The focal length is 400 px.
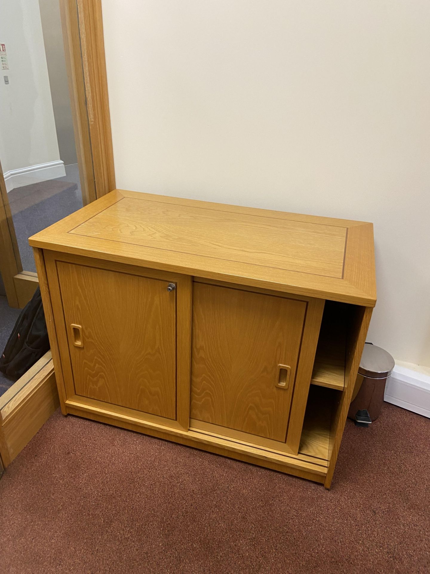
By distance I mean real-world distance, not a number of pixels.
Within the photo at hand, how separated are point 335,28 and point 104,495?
1559 mm

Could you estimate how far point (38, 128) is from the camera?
54.3 inches

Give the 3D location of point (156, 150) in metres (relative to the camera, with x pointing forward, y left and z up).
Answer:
(1.52, 0.22, 0.51)

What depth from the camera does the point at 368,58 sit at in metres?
1.21

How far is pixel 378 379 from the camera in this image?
4.76 feet

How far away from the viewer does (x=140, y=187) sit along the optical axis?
5.27 ft

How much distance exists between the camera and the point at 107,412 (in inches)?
55.4

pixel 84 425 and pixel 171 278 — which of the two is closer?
pixel 171 278

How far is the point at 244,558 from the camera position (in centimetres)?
108

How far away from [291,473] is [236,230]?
797 mm

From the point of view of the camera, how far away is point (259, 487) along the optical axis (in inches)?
49.7

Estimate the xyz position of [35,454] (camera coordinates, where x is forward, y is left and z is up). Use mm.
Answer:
(1332, 591, -553)

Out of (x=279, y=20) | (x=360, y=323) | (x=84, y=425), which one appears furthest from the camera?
(x=84, y=425)

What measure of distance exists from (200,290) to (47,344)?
29.6 inches

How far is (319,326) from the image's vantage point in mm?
1055

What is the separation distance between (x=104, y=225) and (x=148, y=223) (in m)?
0.14

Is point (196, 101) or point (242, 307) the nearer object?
point (242, 307)

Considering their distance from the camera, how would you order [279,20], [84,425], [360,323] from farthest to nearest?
[84,425], [279,20], [360,323]

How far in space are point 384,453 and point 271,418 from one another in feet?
1.53

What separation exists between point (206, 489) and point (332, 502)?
0.39 metres

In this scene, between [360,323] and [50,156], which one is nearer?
[360,323]

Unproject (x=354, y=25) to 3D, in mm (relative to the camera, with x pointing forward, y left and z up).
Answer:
(1182, -409, 765)

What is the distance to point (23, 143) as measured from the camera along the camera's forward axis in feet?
4.42
